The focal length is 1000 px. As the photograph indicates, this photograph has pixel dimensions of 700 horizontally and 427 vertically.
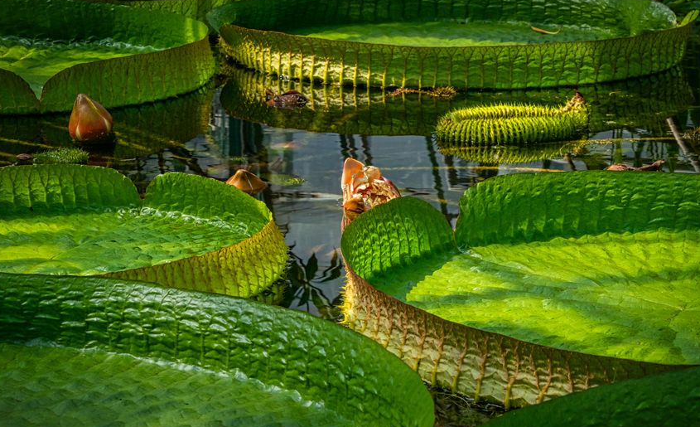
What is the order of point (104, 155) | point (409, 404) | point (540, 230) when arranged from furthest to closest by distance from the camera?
point (104, 155) → point (540, 230) → point (409, 404)

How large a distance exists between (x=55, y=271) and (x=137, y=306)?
68 cm

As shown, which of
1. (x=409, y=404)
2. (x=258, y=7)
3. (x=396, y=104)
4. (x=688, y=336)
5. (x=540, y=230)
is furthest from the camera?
(x=258, y=7)

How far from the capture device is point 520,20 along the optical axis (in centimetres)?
710

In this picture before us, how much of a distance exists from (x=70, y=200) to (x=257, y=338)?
1.52 meters

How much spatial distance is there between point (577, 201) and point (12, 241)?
6.08ft

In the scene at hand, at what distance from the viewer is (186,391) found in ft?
7.28

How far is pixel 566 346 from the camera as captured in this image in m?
2.51

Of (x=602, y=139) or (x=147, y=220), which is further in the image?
(x=602, y=139)

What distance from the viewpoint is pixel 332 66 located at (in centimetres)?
591

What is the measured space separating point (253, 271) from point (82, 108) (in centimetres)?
206

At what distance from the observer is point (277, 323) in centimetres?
223

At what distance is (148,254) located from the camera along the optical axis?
3106mm

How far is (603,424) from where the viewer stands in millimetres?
1879

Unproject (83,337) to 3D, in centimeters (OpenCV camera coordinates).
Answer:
(-66, 31, 246)

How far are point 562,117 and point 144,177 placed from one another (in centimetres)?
204

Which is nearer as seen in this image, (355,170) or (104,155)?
(355,170)

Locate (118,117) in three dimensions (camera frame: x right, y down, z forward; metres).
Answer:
(-1.24, -0.51, 5.32)

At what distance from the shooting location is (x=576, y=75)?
5894 millimetres

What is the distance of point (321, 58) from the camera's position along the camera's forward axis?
19.4 feet

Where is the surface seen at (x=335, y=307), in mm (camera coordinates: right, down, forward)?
(-42, 276, 2940)

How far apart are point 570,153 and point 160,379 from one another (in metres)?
2.88
